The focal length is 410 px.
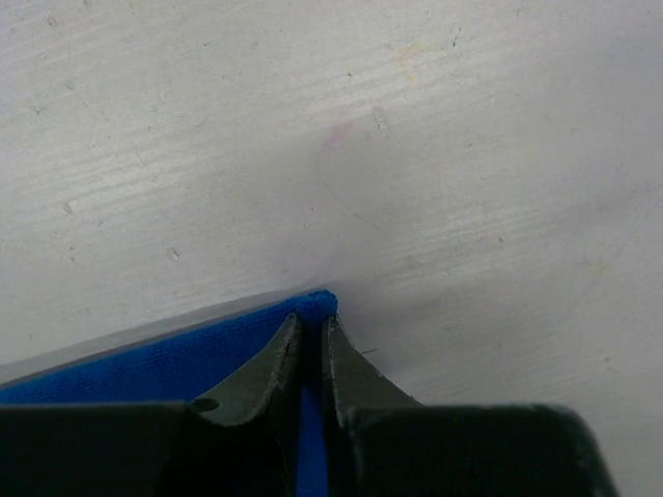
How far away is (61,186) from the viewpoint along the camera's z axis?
0.473 ft

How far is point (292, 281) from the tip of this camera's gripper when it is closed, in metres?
0.017

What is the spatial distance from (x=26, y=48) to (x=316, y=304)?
0.130 metres

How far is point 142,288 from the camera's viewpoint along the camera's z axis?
0.504ft

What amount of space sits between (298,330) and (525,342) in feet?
0.304

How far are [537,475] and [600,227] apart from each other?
0.471 feet

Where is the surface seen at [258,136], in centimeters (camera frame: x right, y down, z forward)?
(-2.8, -4.0, 14.0)

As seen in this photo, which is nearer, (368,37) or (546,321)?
(368,37)

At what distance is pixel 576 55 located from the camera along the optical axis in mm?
132

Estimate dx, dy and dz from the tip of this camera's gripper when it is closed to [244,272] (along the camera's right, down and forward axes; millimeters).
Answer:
(-27, -17, 3)

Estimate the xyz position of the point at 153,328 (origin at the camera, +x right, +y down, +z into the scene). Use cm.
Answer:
(-7.2, 3.0, 15.7)

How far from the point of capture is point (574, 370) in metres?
0.160

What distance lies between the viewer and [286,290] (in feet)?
0.503

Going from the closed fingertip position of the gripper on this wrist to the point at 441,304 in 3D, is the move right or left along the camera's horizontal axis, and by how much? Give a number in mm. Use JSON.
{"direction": "right", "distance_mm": 48}

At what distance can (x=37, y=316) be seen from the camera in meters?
0.157

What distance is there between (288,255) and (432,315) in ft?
0.195

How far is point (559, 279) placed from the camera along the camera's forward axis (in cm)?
15.1

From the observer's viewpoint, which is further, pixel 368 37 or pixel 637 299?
pixel 637 299

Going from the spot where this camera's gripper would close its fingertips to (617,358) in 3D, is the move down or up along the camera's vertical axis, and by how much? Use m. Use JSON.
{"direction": "down", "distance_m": 0.018}

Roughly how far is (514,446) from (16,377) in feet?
0.654

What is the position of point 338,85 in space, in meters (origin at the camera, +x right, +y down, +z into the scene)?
(0.000, -0.056, 0.135)

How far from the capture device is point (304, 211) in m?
0.146

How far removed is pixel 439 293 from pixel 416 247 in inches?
0.79

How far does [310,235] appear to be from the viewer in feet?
0.486
